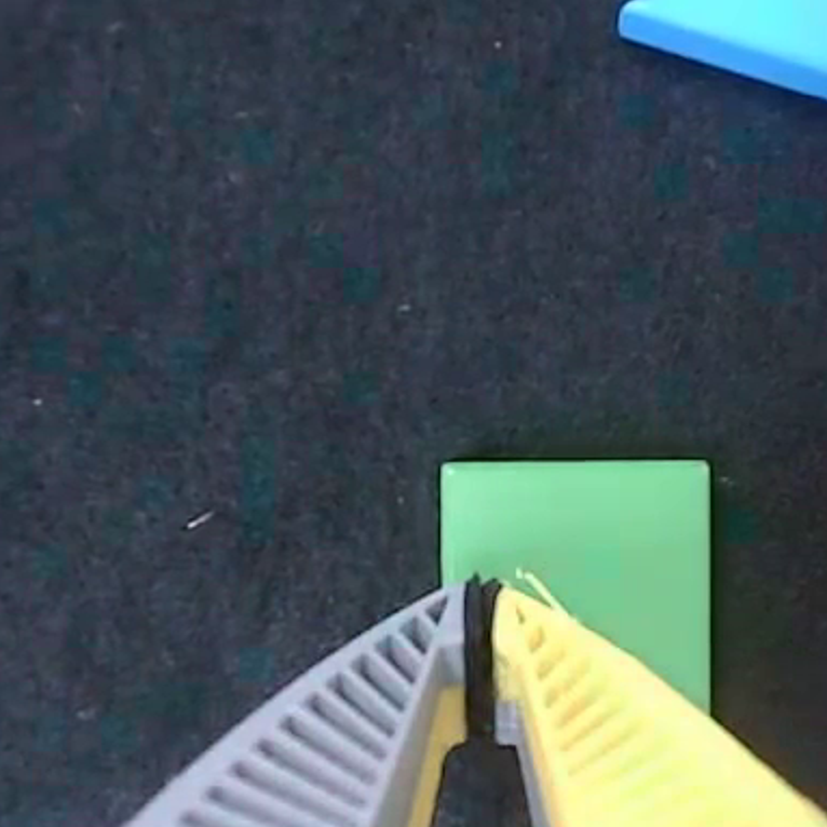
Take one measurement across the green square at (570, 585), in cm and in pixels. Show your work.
Actual span ≈ 3.5 cm
Opposite edges: (443, 585), (711, 585)
Apparent span = 711 - 443 = 268 px
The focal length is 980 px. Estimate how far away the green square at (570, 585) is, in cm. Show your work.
Depth = focal length · actual span / apparent span = 980 · 3.5 / 268 = 12.8 cm
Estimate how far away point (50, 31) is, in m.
0.131
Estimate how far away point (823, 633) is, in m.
0.135
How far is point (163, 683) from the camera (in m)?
0.132
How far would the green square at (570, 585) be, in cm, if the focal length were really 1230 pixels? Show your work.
Depth = focal length · actual span / apparent span = 1230 · 3.5 / 268 = 16.1 cm
